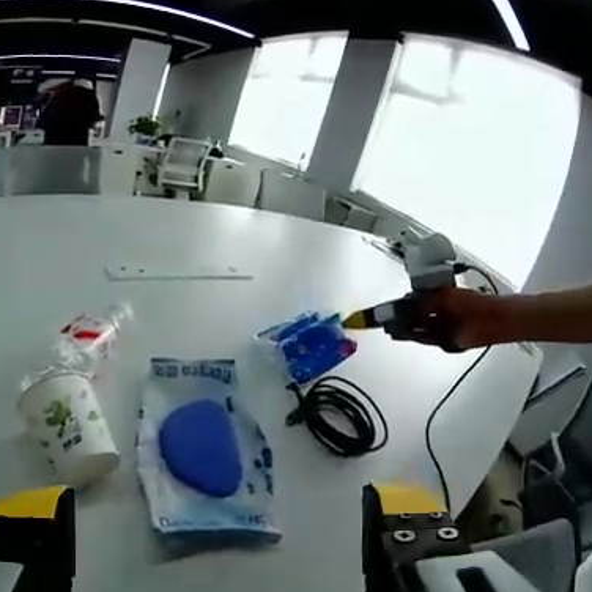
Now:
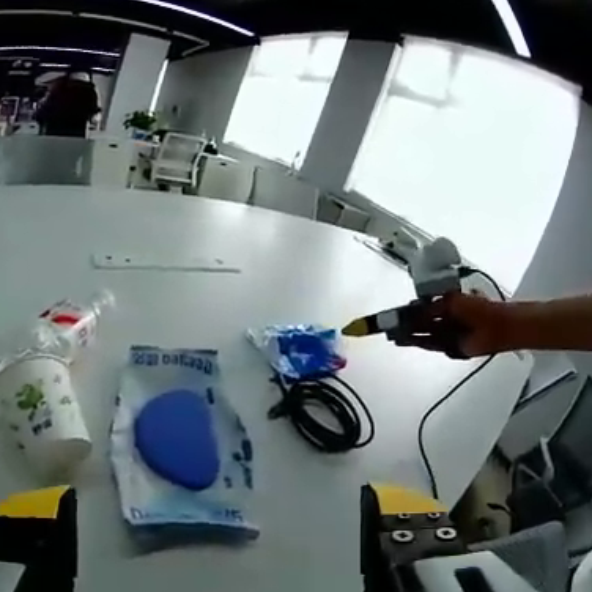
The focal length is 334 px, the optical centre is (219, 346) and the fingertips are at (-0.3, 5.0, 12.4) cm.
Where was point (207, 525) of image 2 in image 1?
[231, 530]
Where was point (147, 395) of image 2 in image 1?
[169, 407]
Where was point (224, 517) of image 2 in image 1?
[247, 522]
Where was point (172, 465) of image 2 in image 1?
[197, 474]
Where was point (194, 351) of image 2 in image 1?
[213, 362]
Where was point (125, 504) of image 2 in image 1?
[154, 514]
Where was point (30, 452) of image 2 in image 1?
[60, 467]
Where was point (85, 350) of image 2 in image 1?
[106, 363]
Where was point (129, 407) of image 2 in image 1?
[153, 419]
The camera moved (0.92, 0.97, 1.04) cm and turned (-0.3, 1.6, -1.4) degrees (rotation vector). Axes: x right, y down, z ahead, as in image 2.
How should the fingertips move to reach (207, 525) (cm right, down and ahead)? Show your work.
Same point in image 1: (231, 530)
Lens distortion: too large to triangulate
Depth ~ 21.9 cm
Right of the camera ~ -0.9 cm
Down from the camera ~ 13.1 cm
From the fingertips = (right, down, depth) - fingertips = (-0.9, 13.1, 21.9) - (-0.3, 5.0, 12.4) = (-0.6, 8.1, 9.5) cm
If I closed now, would that point be between the fingertips? no
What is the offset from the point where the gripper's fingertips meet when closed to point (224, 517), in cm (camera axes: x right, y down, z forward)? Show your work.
Same point in image 1: (247, 522)
Lens distortion: too large to triangulate
Depth ~ 23.4 cm
Right of the camera ~ 0.4 cm
Down from the camera ~ 13.3 cm
From the fingertips = (right, down, depth) - fingertips = (0.4, 13.3, 23.4) - (-0.3, 5.0, 12.4) = (0.7, 8.3, 11.0) cm
If I closed now, would that point be between the fingertips? no
